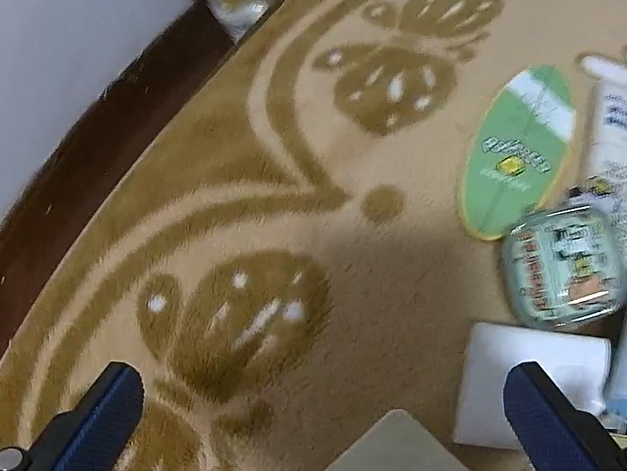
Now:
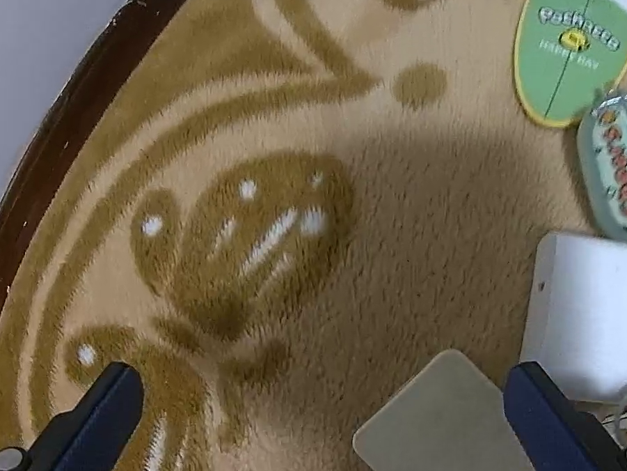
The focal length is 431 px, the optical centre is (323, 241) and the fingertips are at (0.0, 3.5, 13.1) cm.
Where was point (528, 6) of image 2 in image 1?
[477, 136]
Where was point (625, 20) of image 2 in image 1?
[557, 145]
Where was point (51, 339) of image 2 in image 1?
[56, 391]
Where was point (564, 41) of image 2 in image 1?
[502, 167]
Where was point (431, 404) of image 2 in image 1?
[383, 450]
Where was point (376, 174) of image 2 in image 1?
[345, 274]
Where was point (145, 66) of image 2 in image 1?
[150, 159]
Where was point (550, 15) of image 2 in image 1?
[494, 144]
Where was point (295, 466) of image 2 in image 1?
out of view
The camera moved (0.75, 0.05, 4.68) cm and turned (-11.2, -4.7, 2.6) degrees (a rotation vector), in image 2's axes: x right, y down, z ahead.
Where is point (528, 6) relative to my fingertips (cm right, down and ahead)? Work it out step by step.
Match in image 1: (477, 136)
Lens distortion: too large to triangulate
Depth ~ 16.0 cm
Right of the camera ~ 9.4 cm
Down from the camera ~ -10.8 cm
From the fingertips = (right, down, depth) - fingertips = (9.4, -10.8, 16.0) - (0.0, 3.5, 13.1) = (9.4, -14.3, 2.9) cm
Between the fingers? no
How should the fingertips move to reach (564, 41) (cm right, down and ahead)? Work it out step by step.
Match in image 1: (502, 167)
Lens distortion: too large to triangulate
Depth ~ 14.9 cm
Right of the camera ~ 10.3 cm
Down from the camera ~ -8.6 cm
From the fingertips = (right, down, depth) - fingertips = (10.3, -8.6, 14.9) - (0.0, 3.5, 13.1) = (10.3, -12.1, 1.8) cm
Between the fingers? no
